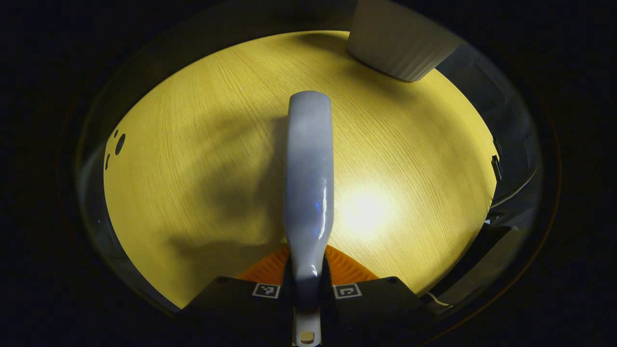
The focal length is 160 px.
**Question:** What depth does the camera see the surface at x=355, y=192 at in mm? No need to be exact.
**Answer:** Close to 131 millimetres.

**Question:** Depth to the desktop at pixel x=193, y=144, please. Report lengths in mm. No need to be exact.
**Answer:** Close to 117 millimetres.

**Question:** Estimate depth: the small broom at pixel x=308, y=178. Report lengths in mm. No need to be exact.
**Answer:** Around 97 millimetres.

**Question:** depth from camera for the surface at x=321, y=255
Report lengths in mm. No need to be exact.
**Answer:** Around 94 millimetres.

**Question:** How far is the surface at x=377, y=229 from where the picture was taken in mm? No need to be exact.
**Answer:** About 126 millimetres from the camera.

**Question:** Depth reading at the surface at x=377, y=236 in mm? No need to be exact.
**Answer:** Somewhere near 125 millimetres.

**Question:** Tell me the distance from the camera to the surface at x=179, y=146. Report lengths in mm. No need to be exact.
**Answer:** 114 millimetres, roughly.

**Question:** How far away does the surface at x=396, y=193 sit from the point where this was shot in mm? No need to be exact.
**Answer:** I'd say 135 millimetres.

